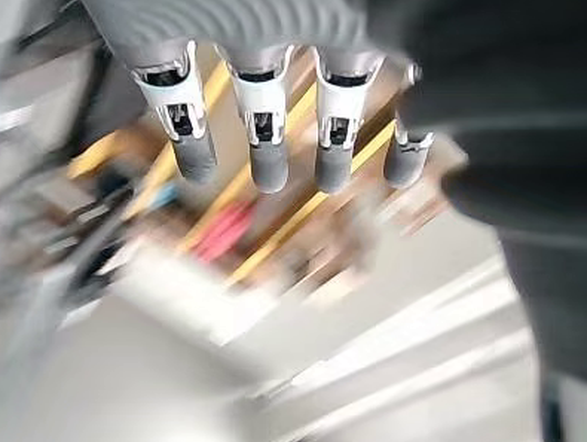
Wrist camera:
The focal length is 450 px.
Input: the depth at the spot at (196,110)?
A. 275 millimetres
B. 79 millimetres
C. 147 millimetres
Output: C. 147 millimetres
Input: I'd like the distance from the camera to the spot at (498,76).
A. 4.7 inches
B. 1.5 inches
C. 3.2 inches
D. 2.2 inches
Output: D. 2.2 inches
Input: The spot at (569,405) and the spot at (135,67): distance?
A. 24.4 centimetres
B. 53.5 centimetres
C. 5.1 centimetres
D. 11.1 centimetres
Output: D. 11.1 centimetres
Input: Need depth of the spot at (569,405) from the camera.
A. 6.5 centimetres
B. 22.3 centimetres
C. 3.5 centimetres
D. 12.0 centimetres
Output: A. 6.5 centimetres
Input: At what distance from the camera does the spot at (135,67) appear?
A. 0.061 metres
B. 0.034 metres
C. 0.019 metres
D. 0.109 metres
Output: D. 0.109 metres
